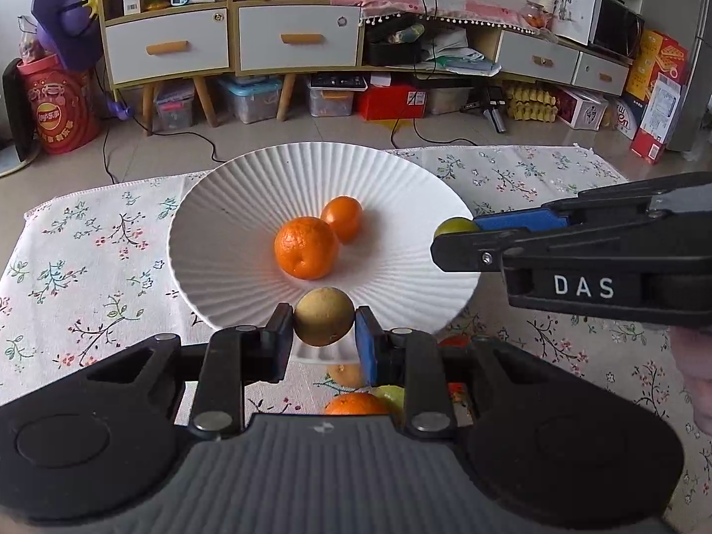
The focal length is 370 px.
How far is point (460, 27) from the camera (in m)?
1.09
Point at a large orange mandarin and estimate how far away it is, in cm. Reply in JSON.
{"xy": [305, 243], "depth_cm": 22.6}
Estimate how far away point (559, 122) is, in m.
1.42
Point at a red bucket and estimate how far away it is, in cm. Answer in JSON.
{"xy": [65, 117], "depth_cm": 93.8}
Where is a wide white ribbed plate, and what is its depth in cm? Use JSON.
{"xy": [228, 221], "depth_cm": 26.0}
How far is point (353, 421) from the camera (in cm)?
6.1
